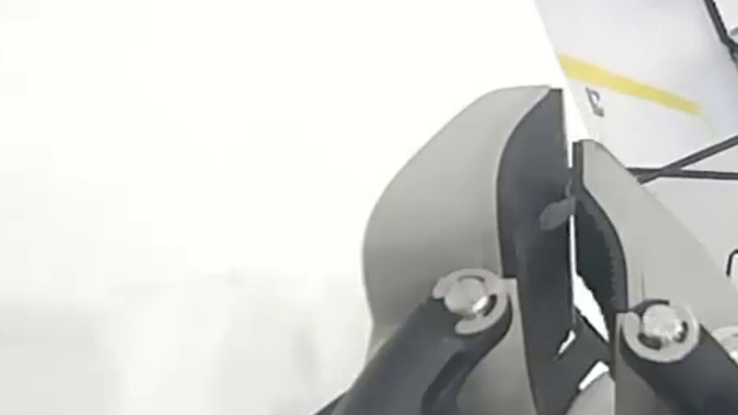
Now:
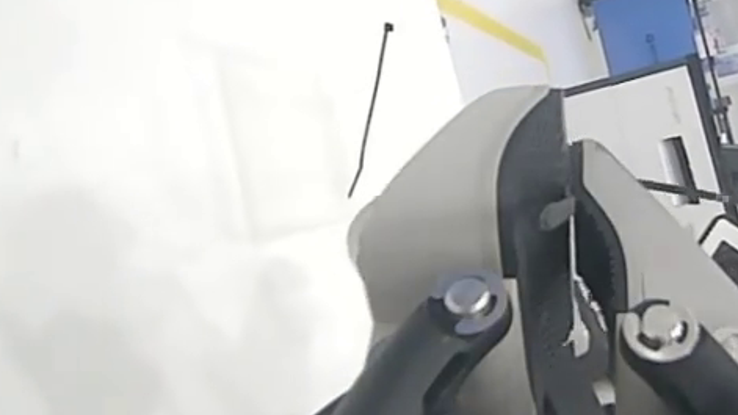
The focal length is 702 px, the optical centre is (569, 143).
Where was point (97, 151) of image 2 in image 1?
[295, 270]
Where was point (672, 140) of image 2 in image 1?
out of view
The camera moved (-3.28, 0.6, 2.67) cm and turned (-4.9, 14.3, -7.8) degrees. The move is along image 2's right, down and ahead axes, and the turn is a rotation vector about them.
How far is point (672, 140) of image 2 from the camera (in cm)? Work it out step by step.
Match in image 1: out of view, so can't triangulate
Estimated depth ≈ 113.0 cm
